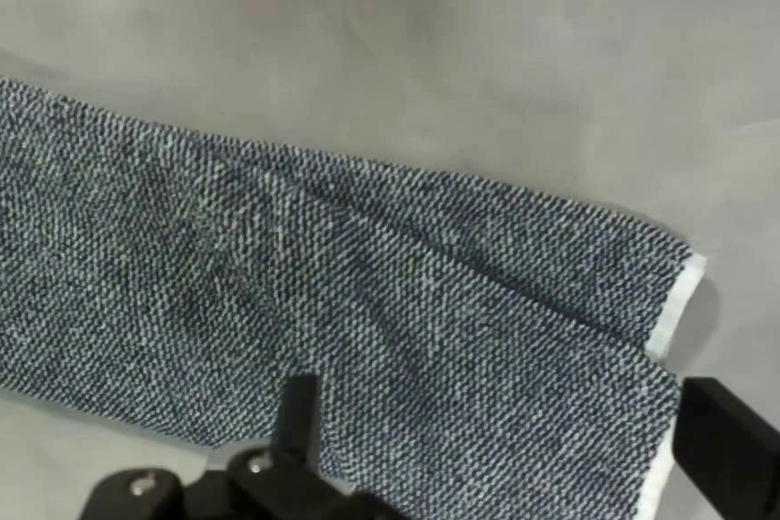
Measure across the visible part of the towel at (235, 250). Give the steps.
Actual size: about 13.7 cm
Endpoints: (190, 441), (261, 143)
Size in pixels = sqrt((261 - 190)^2 + (441 - 143)^2) = 306 px
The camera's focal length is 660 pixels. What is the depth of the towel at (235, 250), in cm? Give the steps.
Distance = focal length * actual size / size in pixels = 660 * 13.7 / 306 = 29.5 cm
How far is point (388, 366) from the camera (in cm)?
26.5
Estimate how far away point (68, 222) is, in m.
0.285
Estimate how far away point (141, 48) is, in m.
0.294
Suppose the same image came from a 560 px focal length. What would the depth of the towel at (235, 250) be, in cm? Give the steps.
Distance = focal length * actual size / size in pixels = 560 * 13.7 / 306 = 25.1 cm
